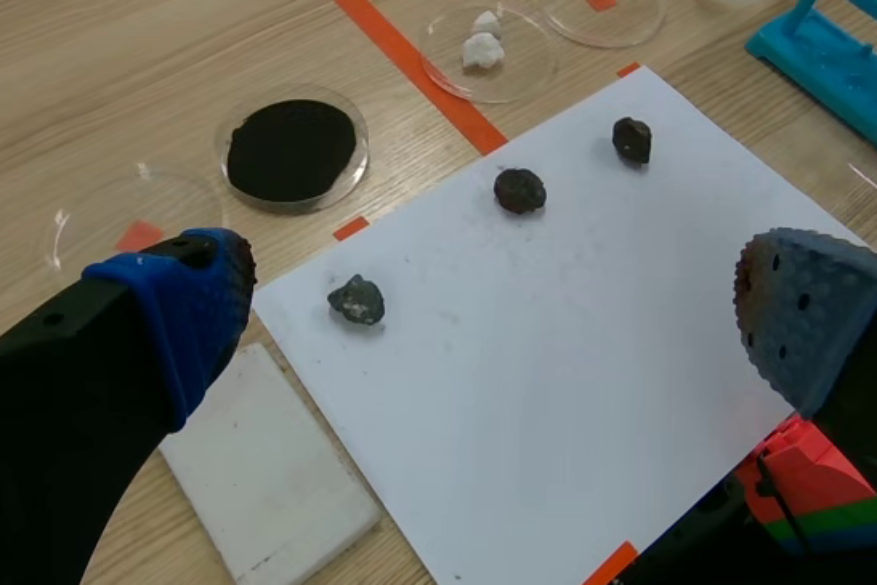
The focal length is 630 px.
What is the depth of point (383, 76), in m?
0.408
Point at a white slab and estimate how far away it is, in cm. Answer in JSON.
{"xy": [276, 476], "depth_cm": 27.3}
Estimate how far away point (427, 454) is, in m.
0.291
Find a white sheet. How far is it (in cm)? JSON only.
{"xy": [565, 398], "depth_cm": 30.6}
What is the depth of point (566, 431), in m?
0.298
